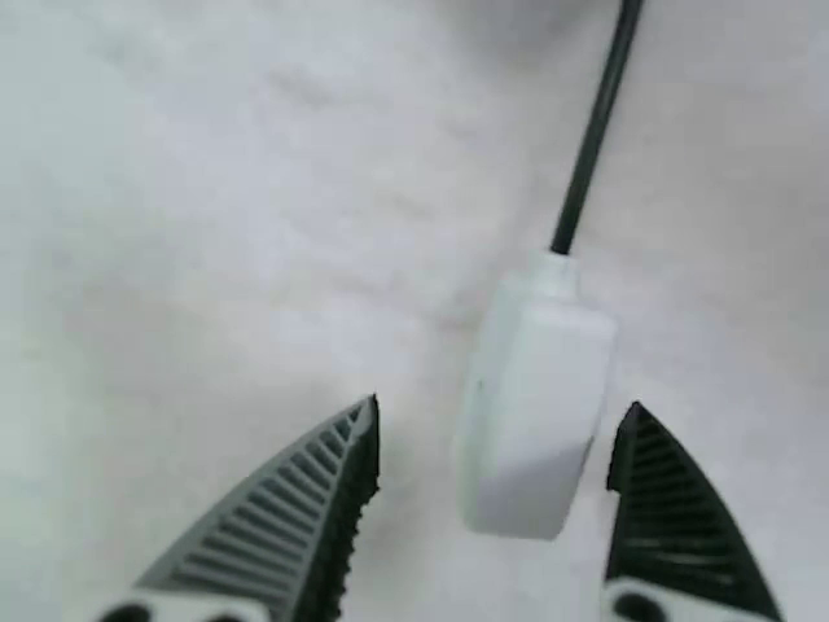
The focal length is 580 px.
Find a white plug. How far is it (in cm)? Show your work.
Pixel: (536, 381)
Edges: (505, 534), (563, 256)
Span in pixels = sqrt((563 - 505)^2 + (534 - 256)^2) = 284 px
Actual span ≈ 5.6 cm
Distance = focal length * actual span / span in pixels = 580 * 5.6 / 284 = 11.4 cm
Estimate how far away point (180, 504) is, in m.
0.164
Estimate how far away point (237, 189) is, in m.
0.134
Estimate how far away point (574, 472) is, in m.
0.111
